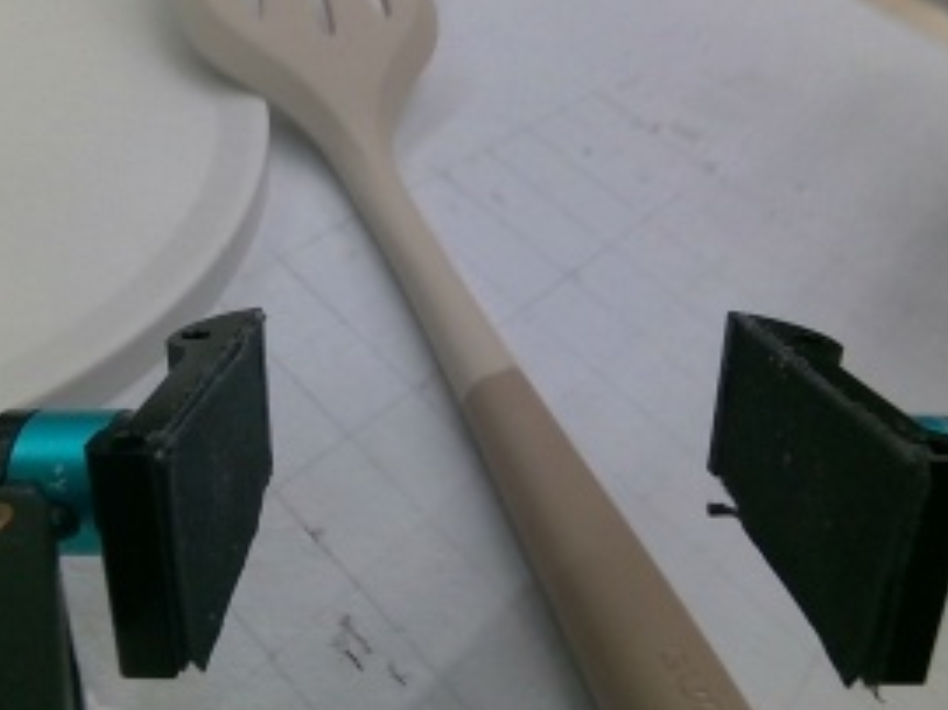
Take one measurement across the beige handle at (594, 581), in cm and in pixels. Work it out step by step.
Actual size ≈ 1.9 cm
Opposite edges: (555, 607), (643, 550)
Size in pixels = √((643 − 555)² + (607 − 550)²) = 105 px
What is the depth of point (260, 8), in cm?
20.8
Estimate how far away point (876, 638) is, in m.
0.07
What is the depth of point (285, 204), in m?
0.20
